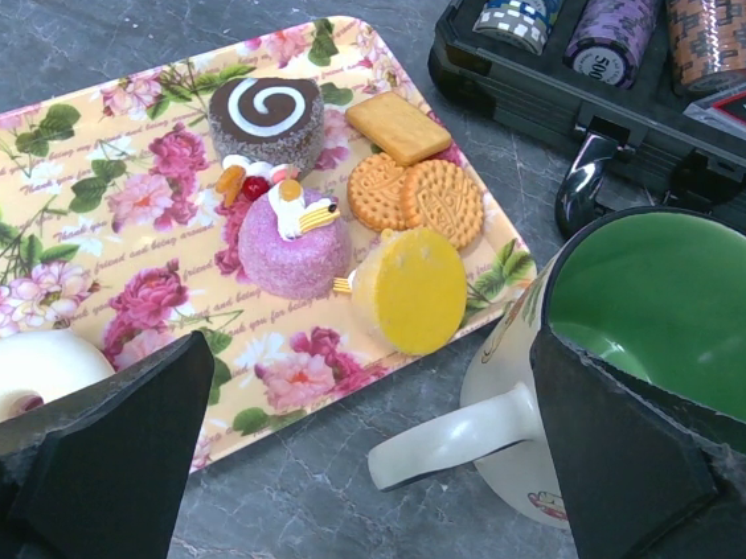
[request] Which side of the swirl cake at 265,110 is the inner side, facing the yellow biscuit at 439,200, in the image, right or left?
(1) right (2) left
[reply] (1) right
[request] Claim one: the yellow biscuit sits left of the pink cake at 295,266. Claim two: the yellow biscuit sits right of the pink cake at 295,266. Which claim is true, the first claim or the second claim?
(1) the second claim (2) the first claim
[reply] (1) the second claim
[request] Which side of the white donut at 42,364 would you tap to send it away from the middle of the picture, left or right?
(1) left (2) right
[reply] (2) right
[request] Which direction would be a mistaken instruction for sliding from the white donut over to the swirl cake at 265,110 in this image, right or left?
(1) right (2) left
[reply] (2) left
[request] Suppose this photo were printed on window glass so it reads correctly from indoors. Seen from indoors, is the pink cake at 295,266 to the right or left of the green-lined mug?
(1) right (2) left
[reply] (2) left
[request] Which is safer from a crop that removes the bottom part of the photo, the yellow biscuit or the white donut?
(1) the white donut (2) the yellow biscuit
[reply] (2) the yellow biscuit
